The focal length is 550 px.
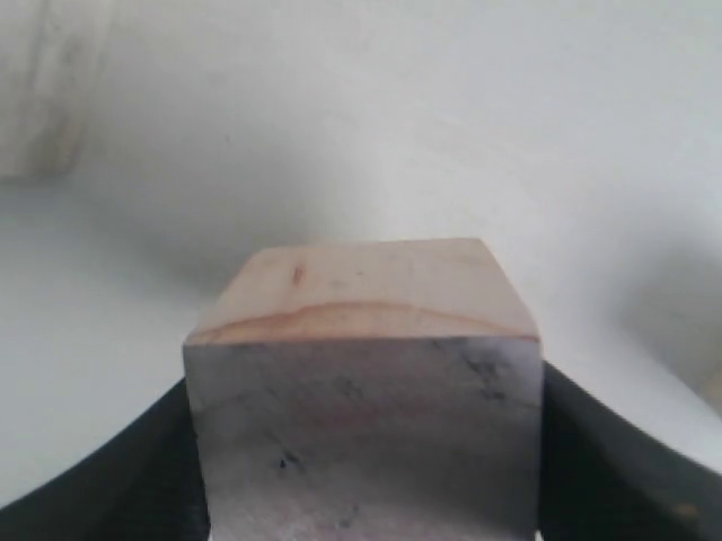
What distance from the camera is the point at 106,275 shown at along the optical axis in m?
0.202

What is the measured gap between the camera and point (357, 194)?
0.188 metres

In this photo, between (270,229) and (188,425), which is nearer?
(188,425)

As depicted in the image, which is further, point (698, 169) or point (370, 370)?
point (698, 169)

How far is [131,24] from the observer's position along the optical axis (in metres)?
0.177

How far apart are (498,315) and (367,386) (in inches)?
0.99

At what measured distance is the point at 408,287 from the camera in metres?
0.107

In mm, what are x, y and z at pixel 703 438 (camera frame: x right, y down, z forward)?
(125, 69, 204)

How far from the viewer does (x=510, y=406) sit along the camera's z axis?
0.088 m

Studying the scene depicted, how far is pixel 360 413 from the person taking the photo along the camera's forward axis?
89 mm

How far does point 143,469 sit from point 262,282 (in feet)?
0.144

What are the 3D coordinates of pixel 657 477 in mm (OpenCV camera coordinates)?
(38, 29, 71)

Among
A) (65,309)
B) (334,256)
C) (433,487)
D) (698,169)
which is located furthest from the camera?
(65,309)

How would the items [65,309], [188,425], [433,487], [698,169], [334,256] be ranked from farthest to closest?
1. [65,309]
2. [698,169]
3. [334,256]
4. [188,425]
5. [433,487]

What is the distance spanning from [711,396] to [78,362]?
0.231 metres

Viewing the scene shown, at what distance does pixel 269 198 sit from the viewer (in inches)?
7.50

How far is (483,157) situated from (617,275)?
6.2 centimetres

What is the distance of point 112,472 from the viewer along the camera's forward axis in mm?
77

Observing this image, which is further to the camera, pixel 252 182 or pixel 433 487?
pixel 252 182

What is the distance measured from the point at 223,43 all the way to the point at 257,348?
4.89 inches

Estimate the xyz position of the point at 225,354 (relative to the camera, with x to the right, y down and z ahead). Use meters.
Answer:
(-0.021, 0.017, 0.088)

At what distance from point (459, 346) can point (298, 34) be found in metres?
0.126

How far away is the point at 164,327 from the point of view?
0.676 ft
